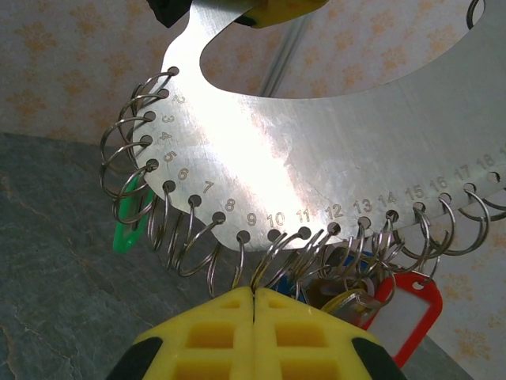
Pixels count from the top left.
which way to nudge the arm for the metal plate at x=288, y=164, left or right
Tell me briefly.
Horizontally, the metal plate at x=288, y=164 is offset from the gripper to the right.
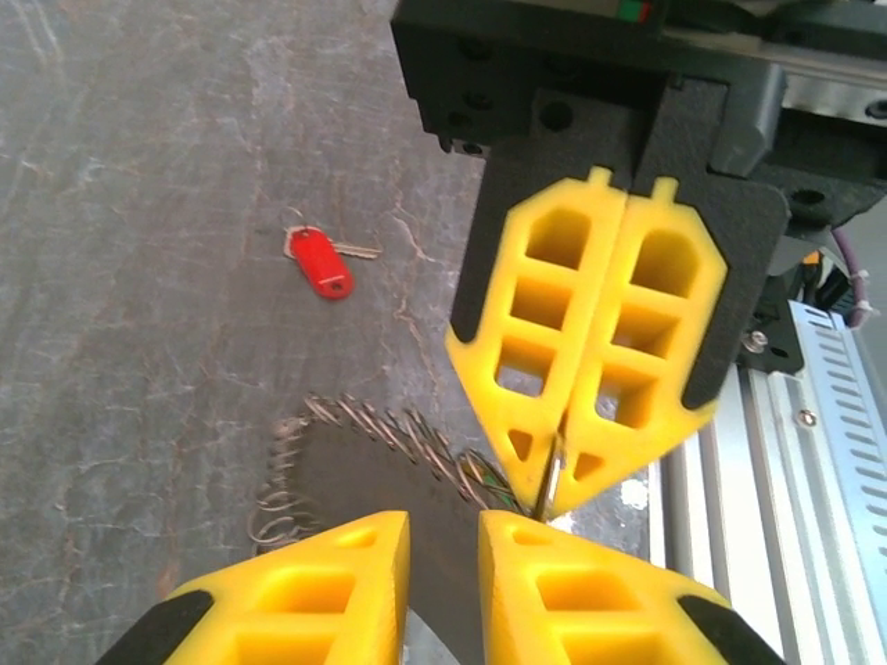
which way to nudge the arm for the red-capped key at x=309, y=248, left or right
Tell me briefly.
Horizontally, the red-capped key at x=309, y=248 is offset from the gripper to the left.
